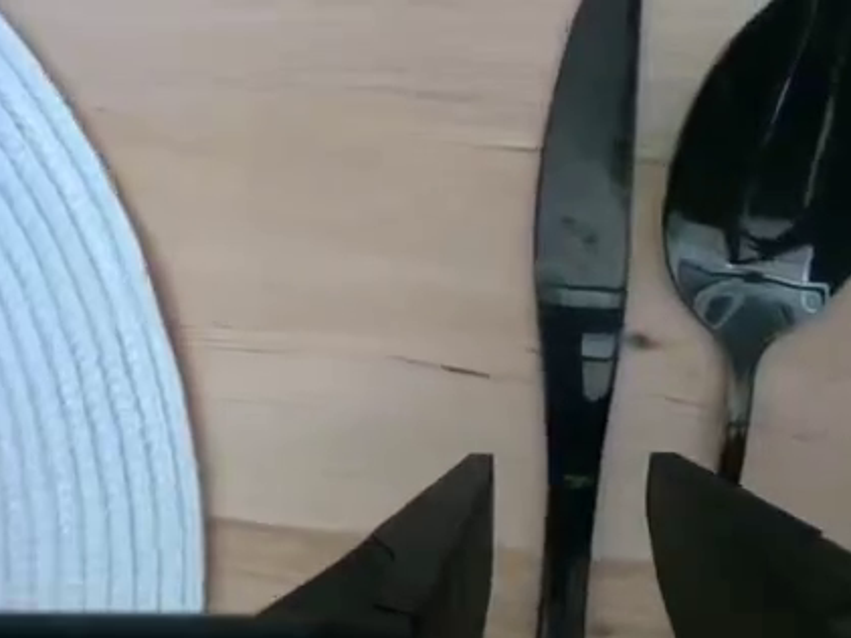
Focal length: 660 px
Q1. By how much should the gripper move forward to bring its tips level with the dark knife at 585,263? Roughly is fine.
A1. Approx. 4 cm.

